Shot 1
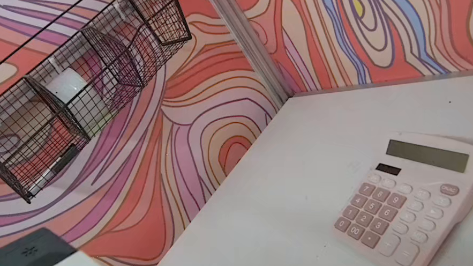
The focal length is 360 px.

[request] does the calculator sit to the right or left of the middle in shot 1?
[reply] Right
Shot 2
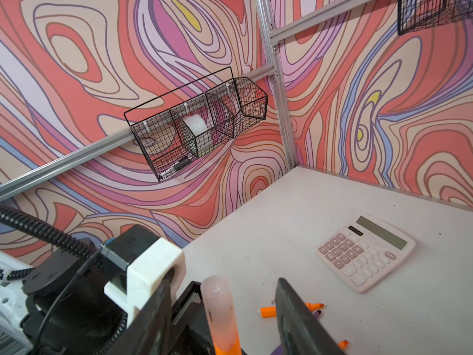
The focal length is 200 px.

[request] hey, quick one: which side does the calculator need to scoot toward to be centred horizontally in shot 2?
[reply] Left
